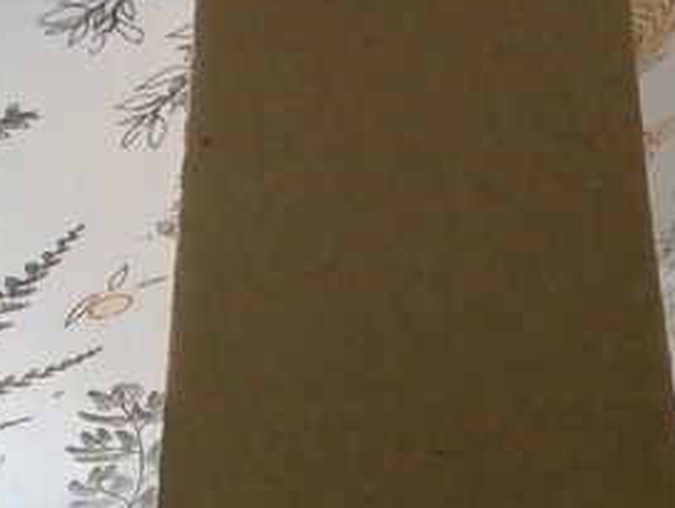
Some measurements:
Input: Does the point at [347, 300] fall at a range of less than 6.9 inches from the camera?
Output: Yes
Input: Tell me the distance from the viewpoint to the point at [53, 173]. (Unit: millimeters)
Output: Looks like 126 millimeters.
